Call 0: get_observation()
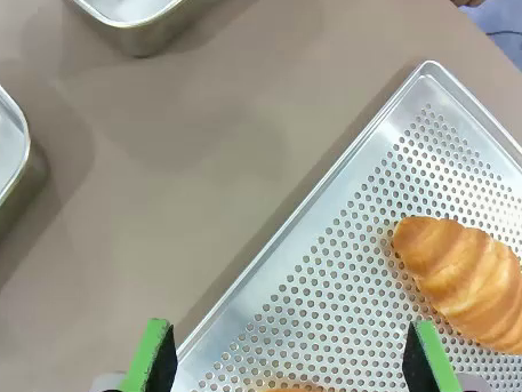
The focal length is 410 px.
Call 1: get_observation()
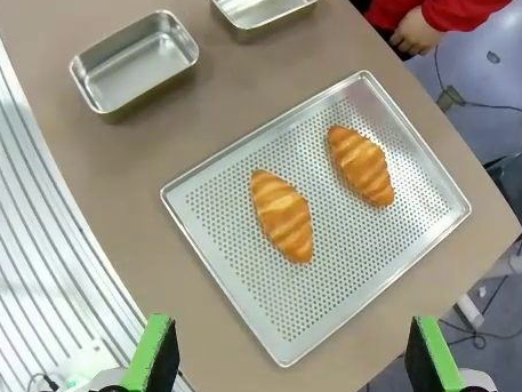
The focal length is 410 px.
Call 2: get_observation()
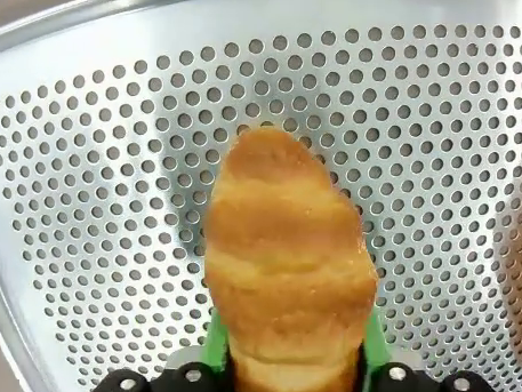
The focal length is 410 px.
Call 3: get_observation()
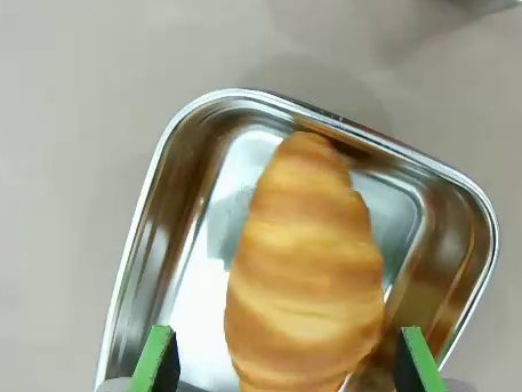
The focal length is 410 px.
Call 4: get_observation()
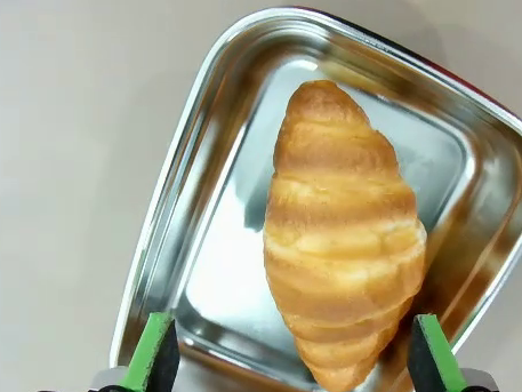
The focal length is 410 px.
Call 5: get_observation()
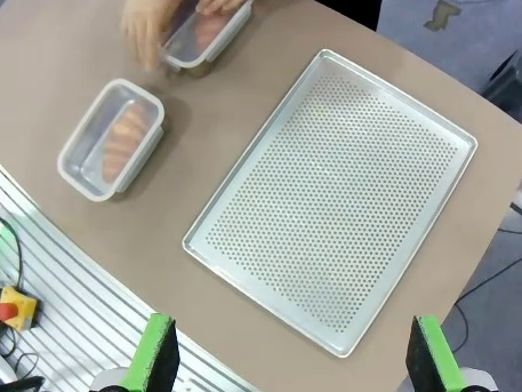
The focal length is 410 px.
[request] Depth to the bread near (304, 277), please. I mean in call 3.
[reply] Looks like 14.9 cm.
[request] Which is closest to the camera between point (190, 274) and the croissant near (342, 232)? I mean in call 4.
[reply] The croissant near (342, 232) is the nearer one.
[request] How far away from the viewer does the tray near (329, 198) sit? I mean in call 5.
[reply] Depth: 62.7 cm.
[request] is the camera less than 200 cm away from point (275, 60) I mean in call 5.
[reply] Yes.
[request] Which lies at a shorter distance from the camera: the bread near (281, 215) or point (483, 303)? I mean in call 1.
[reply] It looks like the bread near (281, 215) is nearer.
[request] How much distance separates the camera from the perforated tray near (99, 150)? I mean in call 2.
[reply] It's 14.2 cm away.
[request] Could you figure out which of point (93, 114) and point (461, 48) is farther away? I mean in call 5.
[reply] Probably point (461, 48).
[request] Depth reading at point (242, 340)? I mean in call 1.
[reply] 55.2 cm or so.
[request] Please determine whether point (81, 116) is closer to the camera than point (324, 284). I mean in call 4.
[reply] No.
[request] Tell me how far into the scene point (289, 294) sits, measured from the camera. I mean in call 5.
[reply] It's roughly 60.6 cm from the lens.
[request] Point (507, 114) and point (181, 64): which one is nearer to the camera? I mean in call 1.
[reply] Point (181, 64) is closer.
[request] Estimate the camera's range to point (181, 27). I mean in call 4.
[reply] Estimated at 17.5 cm.
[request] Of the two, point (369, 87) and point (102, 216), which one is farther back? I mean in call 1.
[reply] Point (369, 87) is more distant.
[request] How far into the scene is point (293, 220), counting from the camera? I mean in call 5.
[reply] The depth is 62.8 cm.
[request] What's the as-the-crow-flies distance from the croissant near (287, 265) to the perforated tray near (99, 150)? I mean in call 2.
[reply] Around 8.3 cm.
